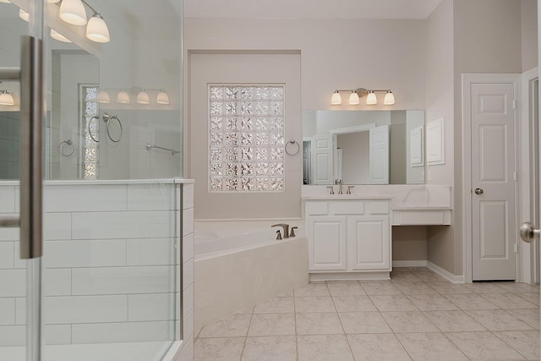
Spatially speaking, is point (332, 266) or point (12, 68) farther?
point (332, 266)

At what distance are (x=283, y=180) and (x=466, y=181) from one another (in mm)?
1932

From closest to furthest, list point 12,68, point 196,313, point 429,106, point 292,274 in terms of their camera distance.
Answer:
point 12,68 < point 196,313 < point 292,274 < point 429,106

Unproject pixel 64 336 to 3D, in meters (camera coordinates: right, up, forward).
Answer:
(-0.67, -0.50, 0.99)

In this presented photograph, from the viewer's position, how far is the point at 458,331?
203 centimetres

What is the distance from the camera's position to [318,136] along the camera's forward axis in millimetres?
3689

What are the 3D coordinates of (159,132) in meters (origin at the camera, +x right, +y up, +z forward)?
(-0.55, 0.24, 1.53)

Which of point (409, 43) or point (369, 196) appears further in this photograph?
point (409, 43)

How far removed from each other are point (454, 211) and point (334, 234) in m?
1.24

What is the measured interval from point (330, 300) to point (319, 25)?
9.96 ft

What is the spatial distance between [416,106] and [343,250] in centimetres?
196

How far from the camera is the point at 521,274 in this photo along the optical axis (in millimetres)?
3039

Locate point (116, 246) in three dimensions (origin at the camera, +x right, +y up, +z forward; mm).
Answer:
(-595, -254, 1185)

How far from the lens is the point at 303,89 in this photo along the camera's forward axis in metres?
3.66

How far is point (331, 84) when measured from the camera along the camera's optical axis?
3660 millimetres

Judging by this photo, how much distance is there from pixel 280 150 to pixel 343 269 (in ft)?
5.16

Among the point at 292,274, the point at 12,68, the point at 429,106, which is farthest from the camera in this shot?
the point at 429,106

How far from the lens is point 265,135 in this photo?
379cm

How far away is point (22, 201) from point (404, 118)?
12.5ft

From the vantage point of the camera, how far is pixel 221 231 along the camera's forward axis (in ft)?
10.3

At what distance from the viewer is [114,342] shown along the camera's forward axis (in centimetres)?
113

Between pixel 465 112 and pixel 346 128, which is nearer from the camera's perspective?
pixel 465 112

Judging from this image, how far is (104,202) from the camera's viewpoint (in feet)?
3.84
